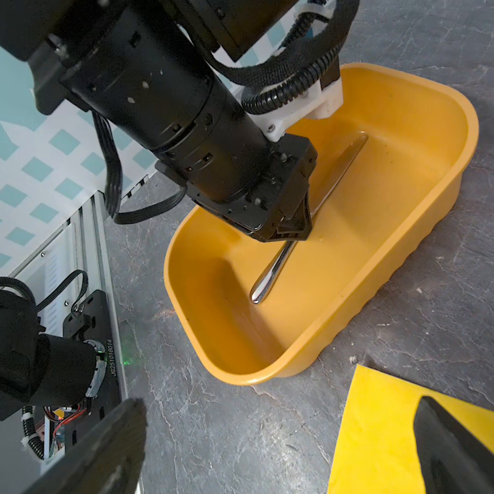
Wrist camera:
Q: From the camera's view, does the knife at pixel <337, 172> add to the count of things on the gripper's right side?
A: Yes.
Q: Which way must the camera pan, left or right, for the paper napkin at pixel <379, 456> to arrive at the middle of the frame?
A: Right.
